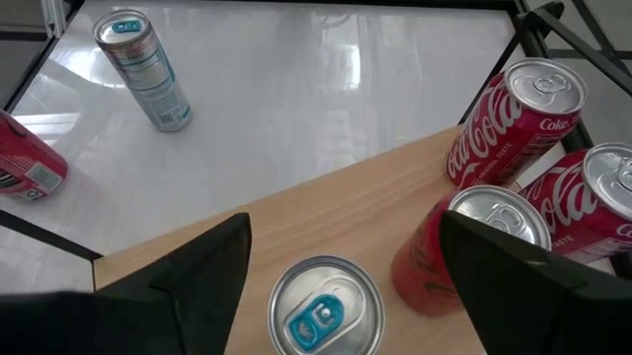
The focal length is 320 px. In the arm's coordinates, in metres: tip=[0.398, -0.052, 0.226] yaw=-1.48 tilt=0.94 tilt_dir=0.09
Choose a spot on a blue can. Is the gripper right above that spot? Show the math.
Blue can: pixel (324, 314)
Going straight down, the gripper lands at: (336, 273)
Offset right in the image: about -0.006 m
Offset up in the image: about -0.017 m
Image right, in the arm's axes = (cos(yaw), sin(yaw)) = (cos(-1.48), sin(-1.48)) = (0.091, -0.996)
Image up, in the arm's axes = (-sin(yaw), cos(yaw)) = (0.996, 0.091)
Move = offset right * image right + offset up * image up = -0.006 * (0.091, -0.996) + (-0.017) * (0.996, 0.091) = (-0.017, 0.004) m
Target = tip + move = (0.398, -0.052) + (-0.017, 0.004) = (0.381, -0.048) m
Length of the move = sqrt((-0.017)^2 + 0.004^2) = 0.017 m
Lined up (within 0.02 m)? 0.017 < 0.02, so yes
